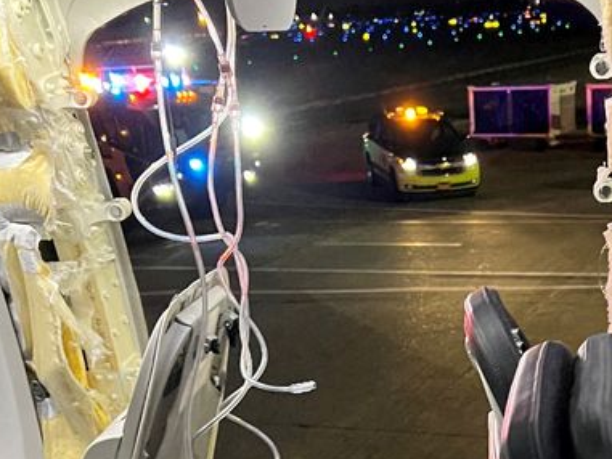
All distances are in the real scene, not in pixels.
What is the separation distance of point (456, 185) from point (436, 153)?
0.41 metres

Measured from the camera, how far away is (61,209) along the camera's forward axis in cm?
249

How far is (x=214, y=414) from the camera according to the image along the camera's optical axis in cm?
168

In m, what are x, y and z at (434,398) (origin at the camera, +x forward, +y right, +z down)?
(4.36, 0.69, 0.91)

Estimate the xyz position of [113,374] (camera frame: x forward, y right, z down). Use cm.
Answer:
(267, -60, 46)

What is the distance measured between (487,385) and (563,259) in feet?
16.3

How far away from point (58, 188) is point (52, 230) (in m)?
0.13

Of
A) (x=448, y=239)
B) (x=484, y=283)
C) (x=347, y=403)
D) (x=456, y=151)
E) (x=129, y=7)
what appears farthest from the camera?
(x=456, y=151)

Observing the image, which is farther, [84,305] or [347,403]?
[347,403]

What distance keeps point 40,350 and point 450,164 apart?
6.52 m

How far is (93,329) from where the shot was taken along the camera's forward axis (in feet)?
8.67

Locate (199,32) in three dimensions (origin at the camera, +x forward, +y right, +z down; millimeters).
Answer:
(2320, -279, -529)

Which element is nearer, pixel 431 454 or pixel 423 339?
pixel 431 454

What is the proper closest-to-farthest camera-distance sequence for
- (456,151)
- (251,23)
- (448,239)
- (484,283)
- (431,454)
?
1. (251,23)
2. (431,454)
3. (484,283)
4. (448,239)
5. (456,151)

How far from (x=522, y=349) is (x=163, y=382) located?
68 centimetres

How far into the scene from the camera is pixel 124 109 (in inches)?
279

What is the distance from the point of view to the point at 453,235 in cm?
731

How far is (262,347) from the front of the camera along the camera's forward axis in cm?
167

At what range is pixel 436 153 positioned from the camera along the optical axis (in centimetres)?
864

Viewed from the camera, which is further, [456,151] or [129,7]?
[456,151]

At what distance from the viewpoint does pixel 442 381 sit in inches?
180

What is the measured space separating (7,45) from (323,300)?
13.1 ft

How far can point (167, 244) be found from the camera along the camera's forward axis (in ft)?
27.5
